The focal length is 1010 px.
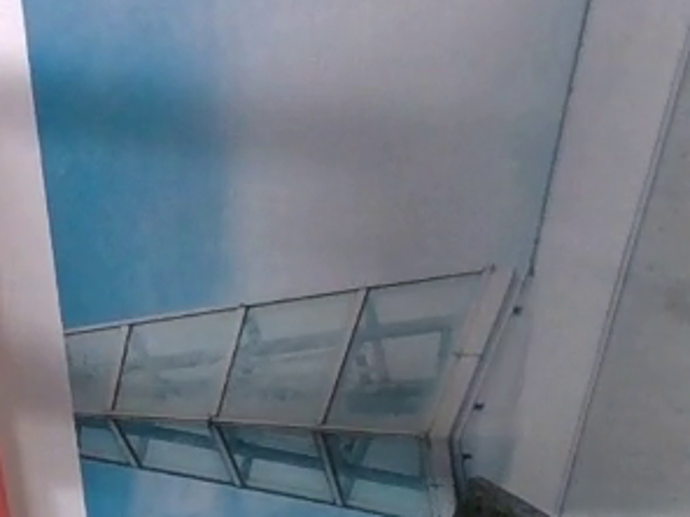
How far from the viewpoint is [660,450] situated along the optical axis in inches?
6.02

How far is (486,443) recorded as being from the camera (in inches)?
5.94

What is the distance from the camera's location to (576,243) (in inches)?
5.33

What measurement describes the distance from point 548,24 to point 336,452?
0.07 m

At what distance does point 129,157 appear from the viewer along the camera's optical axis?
4.91 inches

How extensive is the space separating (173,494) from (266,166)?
56mm

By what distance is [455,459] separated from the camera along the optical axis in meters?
0.15

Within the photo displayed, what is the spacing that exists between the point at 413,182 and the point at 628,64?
0.091 feet

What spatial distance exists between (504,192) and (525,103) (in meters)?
0.01

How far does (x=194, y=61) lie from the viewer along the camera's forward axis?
120mm

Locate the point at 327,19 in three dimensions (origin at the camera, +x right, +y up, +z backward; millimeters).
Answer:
(-3, 27, -119)

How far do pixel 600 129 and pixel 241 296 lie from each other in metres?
0.05

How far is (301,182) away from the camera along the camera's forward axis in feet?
0.42

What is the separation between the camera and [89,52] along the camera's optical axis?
11.8 centimetres

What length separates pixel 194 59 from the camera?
0.12 meters

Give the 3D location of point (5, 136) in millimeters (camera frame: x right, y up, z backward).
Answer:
(-42, 15, -122)

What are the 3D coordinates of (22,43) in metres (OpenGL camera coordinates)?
(-0.038, 0.025, -0.117)
